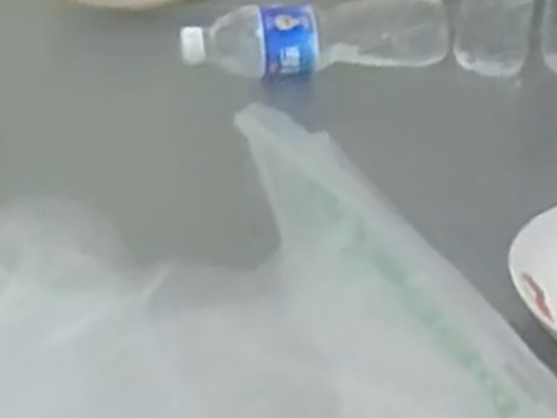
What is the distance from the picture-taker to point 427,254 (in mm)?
640

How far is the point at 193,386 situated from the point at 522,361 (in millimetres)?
162

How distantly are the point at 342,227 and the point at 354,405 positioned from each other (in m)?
0.147

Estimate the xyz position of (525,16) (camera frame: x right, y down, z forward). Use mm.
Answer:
(214, -167, 988)

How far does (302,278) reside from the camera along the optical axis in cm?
63.0

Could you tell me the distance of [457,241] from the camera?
107.5 centimetres

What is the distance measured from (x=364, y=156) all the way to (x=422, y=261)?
403mm

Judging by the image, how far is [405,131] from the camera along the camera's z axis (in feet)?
3.375

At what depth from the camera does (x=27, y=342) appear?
61.7 cm

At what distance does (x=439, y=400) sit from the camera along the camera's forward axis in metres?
0.543

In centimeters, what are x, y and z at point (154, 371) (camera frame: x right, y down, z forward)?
(-6.3, 8.3, 59.2)

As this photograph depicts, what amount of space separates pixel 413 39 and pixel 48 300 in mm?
527

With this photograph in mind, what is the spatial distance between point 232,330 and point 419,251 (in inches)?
4.55

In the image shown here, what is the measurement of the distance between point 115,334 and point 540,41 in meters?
0.542

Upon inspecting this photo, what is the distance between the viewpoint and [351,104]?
100.6 cm

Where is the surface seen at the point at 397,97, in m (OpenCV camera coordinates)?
(0.105, -0.099, 1.014)

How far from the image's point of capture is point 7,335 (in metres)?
0.623

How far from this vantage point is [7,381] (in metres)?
0.594
